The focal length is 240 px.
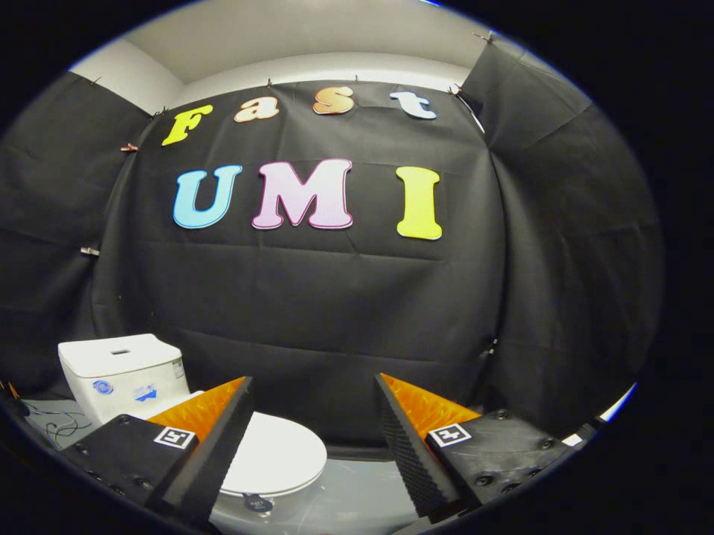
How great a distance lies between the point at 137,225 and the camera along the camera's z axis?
81.1 centimetres

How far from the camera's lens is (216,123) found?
867 mm

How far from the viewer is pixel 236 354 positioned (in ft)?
2.36

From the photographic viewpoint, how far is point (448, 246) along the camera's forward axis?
0.76 meters

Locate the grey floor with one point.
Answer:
[347, 494]

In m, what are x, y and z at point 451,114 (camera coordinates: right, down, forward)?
(0.458, -0.774, 0.819)

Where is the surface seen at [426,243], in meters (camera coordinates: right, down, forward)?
(0.227, -0.090, 0.765)

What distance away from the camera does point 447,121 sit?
815 millimetres

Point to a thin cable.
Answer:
(63,430)

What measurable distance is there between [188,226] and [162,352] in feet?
1.93

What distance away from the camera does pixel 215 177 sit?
0.82 m

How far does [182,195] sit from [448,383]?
134.7cm

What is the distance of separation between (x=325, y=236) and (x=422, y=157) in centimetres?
50.2

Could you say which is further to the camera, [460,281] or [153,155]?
[153,155]

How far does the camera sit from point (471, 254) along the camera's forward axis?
2.485 ft

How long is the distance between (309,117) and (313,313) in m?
0.91

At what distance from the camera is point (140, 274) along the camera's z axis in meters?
0.78

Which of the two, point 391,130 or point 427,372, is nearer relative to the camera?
point 427,372
